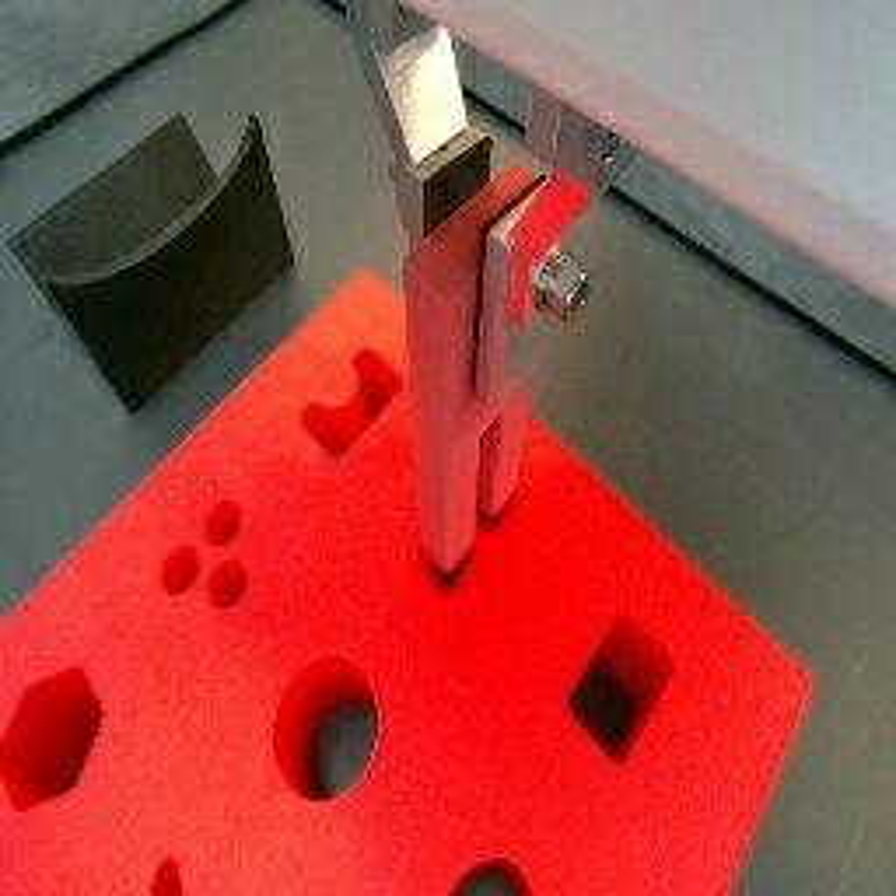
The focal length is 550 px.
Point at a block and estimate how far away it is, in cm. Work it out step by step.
Location: (166, 684)
Opposite edges: (43, 584), (708, 584)
Size in the image = 708 - 43 = 665 px
Actual size: about 25.1 cm
Distance from the camera = focal length * actual size / size in the image = 550 * 25.1 / 665 = 20.8 cm
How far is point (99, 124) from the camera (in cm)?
41.5
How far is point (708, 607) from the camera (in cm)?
19.7
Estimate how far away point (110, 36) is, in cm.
42.5
